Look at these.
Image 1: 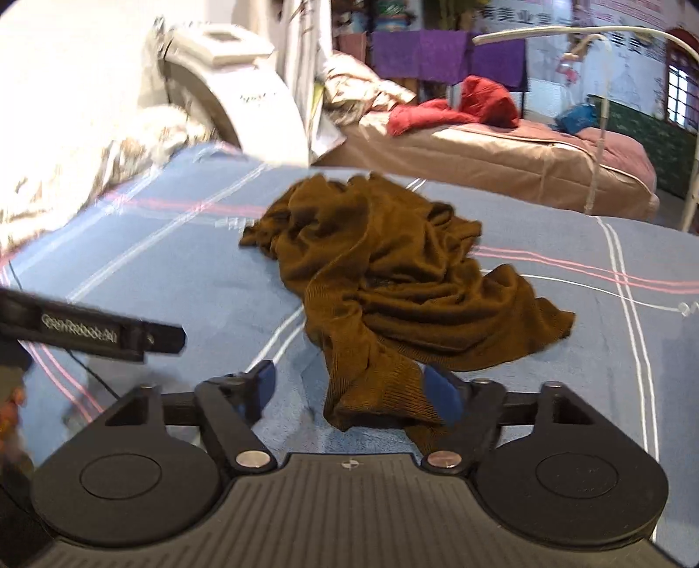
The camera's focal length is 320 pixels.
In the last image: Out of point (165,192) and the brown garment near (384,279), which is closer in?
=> the brown garment near (384,279)
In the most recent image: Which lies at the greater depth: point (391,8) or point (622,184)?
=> point (391,8)
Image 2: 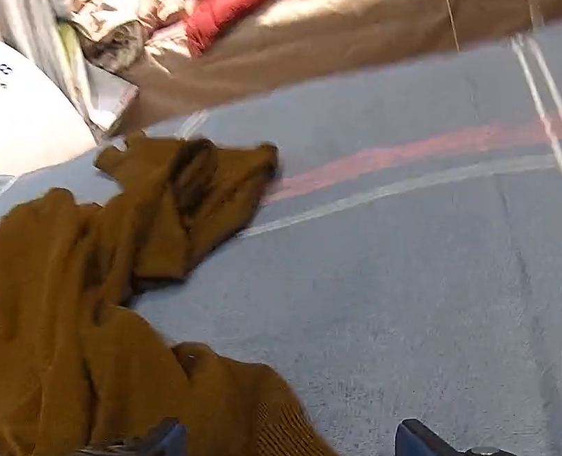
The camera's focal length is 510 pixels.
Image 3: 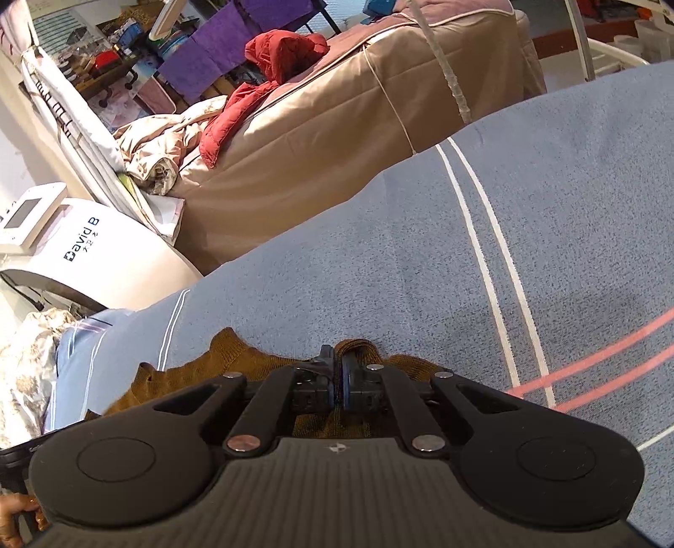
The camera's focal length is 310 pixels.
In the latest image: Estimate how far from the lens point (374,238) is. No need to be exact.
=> 22 cm
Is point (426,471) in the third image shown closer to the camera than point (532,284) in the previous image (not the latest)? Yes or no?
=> yes
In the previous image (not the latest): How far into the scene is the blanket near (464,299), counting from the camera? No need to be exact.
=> 21 cm
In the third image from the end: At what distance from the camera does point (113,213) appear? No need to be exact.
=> 55 cm
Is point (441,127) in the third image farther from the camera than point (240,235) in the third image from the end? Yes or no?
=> yes
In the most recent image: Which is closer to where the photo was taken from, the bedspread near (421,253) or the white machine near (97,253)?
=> the bedspread
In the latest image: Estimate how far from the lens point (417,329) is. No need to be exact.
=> 16 cm
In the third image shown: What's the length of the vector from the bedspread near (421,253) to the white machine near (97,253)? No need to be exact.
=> 95 cm
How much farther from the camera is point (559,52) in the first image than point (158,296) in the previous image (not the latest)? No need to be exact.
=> 193 cm
